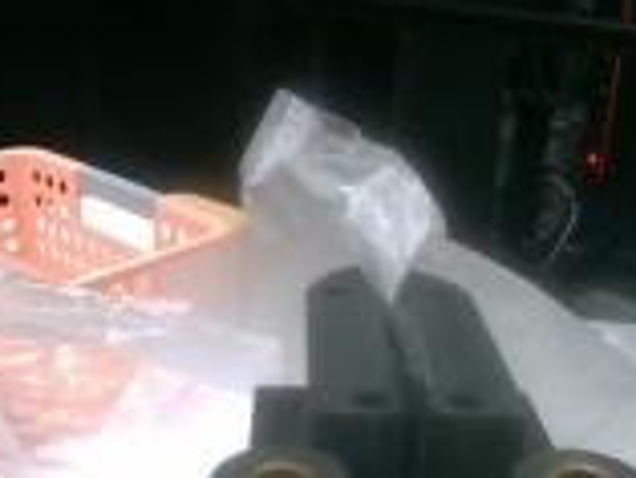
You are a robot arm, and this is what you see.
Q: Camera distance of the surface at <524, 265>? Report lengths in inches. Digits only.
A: 77.8
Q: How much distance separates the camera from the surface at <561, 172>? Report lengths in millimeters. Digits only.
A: 2050
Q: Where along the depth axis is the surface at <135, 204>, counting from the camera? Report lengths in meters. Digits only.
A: 0.492
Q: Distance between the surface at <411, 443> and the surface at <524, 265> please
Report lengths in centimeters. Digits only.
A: 194.6
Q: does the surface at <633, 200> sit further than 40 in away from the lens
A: Yes
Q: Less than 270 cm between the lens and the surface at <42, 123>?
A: Yes
